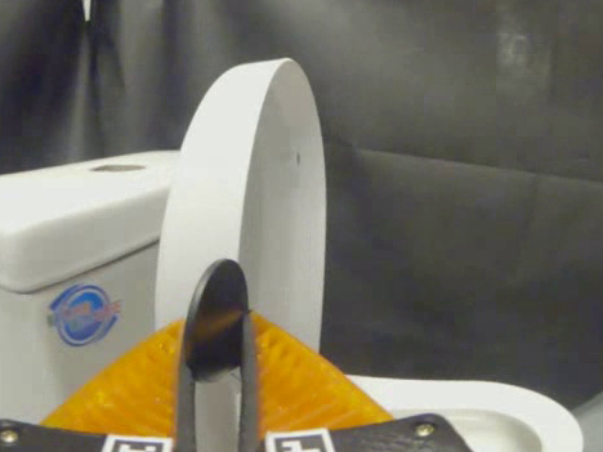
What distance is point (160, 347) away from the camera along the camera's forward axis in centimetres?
12.1

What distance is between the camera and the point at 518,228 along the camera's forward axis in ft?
2.203

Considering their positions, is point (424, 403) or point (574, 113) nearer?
point (424, 403)

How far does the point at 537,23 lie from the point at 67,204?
2.479ft

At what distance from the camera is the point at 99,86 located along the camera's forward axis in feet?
1.968

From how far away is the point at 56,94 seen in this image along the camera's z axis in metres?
0.528

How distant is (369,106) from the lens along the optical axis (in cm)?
68.0

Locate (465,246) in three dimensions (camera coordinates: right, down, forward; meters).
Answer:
(0.287, 0.049, 0.700)

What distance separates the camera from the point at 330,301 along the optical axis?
0.788 metres

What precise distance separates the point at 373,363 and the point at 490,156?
1.616 feet

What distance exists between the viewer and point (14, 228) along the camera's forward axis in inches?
6.10

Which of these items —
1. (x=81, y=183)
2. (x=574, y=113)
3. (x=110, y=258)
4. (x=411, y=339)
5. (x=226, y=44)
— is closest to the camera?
(x=110, y=258)

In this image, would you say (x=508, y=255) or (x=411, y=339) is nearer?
(x=508, y=255)

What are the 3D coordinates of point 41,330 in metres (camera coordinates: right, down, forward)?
(-0.120, 0.063, 0.171)

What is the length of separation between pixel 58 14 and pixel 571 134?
0.875 m

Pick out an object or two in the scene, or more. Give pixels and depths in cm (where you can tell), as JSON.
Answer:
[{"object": "white ceramic tank", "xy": [32, 263], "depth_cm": 16.2}, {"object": "round white plastic toilet lid", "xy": [248, 198]}]

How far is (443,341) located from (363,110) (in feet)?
1.677

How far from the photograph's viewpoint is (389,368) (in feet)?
2.626
